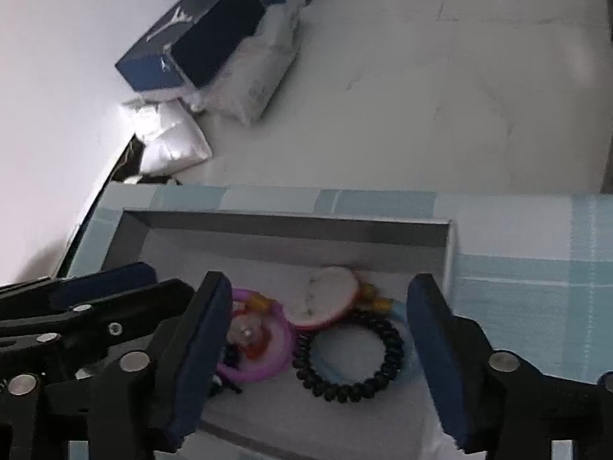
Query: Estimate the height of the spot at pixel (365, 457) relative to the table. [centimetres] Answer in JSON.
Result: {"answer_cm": 0.0}
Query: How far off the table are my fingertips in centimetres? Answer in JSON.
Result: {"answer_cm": 7.4}
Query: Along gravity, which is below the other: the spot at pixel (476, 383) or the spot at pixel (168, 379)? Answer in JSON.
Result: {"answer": "spot at pixel (476, 383)"}
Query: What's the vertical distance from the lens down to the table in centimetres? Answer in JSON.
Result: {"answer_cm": 19.3}
